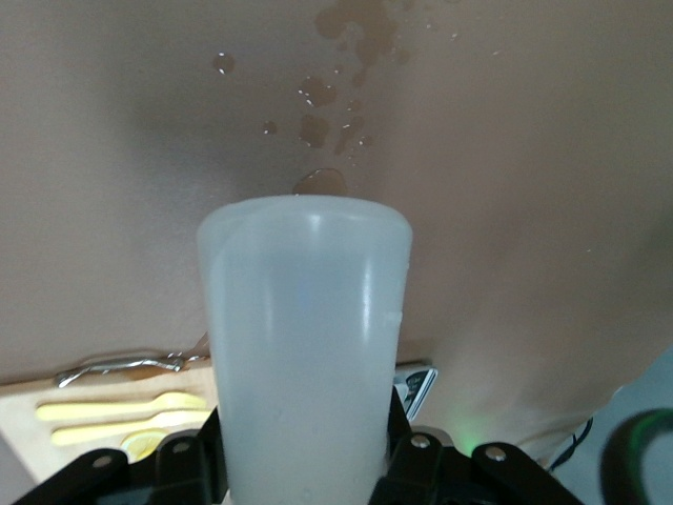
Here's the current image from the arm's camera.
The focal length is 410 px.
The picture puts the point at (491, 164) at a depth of 384 millimetres.
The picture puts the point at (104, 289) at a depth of 354 millimetres.
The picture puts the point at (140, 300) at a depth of 373 millimetres.
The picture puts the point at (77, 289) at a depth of 346 millimetres.
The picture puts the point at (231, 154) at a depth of 308 millimetres.
